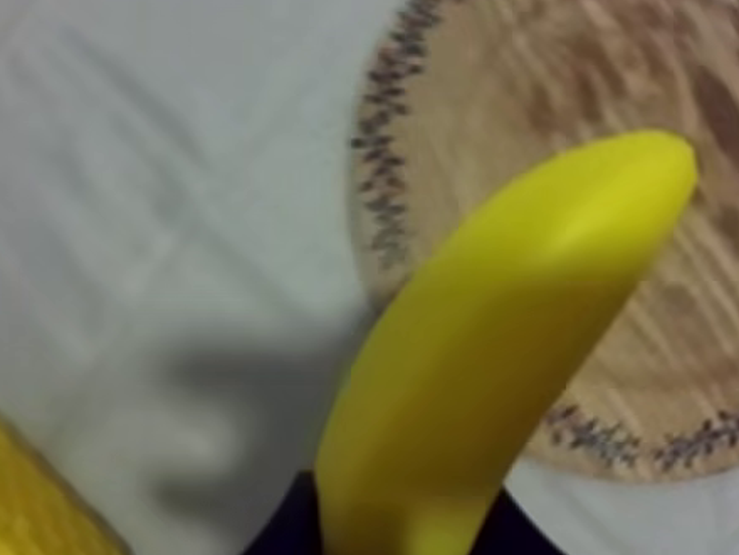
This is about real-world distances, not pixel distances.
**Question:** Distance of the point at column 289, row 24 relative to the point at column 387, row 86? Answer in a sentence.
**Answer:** The point at column 387, row 86 and the point at column 289, row 24 are 0.072 m apart.

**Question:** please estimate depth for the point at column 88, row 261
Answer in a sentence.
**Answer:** From the lens, the point at column 88, row 261 is about 0.397 m away.

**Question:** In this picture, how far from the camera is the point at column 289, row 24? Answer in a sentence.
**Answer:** The point at column 289, row 24 sits 0.356 m from the camera.

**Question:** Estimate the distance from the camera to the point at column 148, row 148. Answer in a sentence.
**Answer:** The distance between the lens and the point at column 148, row 148 is 0.381 m.

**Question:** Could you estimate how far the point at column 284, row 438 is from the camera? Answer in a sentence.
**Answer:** The distance from the camera to the point at column 284, row 438 comes out to 0.374 m.

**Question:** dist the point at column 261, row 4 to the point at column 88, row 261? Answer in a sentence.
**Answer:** The actual distance between the point at column 261, row 4 and the point at column 88, row 261 is close to 0.197 m.

